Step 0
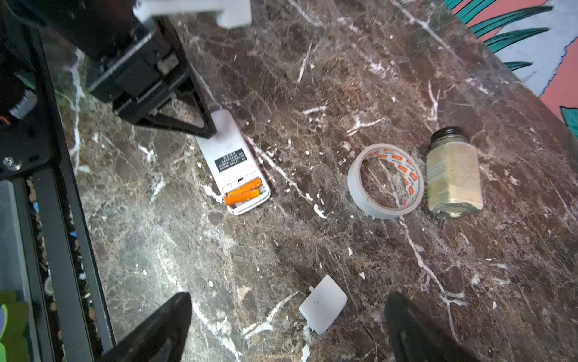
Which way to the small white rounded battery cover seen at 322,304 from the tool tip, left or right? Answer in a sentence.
The answer is right.
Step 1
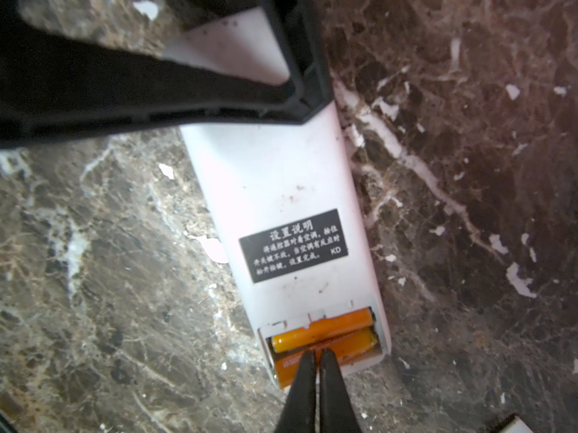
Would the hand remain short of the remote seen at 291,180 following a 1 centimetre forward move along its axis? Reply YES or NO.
YES
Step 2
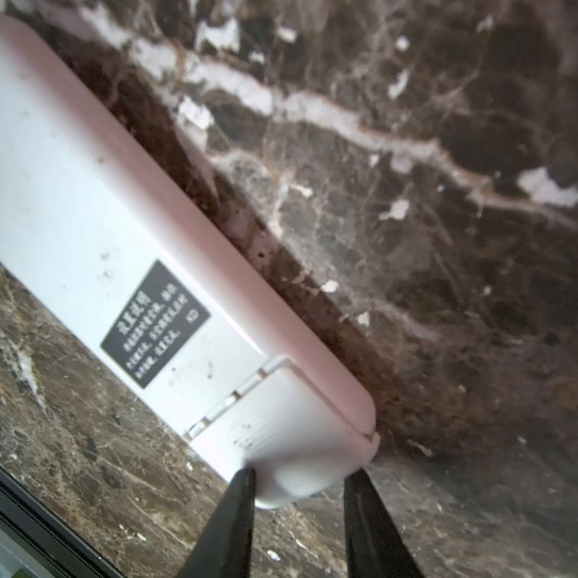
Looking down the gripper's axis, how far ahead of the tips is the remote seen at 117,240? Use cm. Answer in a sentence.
The remote seen at 117,240 is 1.3 centimetres ahead.
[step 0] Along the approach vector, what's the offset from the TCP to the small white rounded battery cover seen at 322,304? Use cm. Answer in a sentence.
The small white rounded battery cover seen at 322,304 is 8.3 centimetres ahead.
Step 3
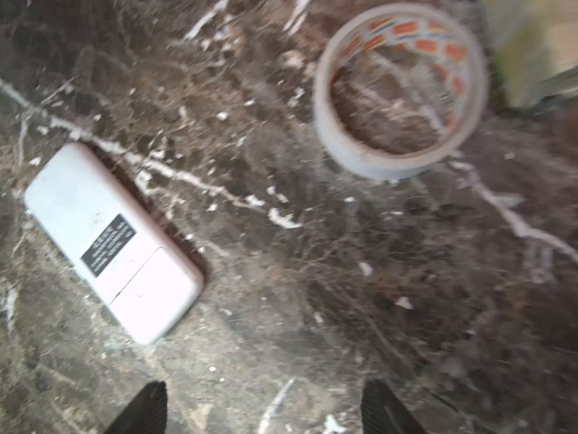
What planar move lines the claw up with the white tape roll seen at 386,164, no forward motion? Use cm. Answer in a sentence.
7.0 centimetres right and 4.1 centimetres up should do it.
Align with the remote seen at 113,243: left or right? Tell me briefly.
Looks like left.
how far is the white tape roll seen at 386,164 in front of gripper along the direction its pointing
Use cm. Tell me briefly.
Around 10.1 centimetres to go.
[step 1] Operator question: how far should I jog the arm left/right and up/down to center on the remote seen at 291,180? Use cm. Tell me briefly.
About 0.7 centimetres left and 6.2 centimetres up.
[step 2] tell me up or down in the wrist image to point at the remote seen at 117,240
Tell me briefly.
Up in the wrist-cam view.
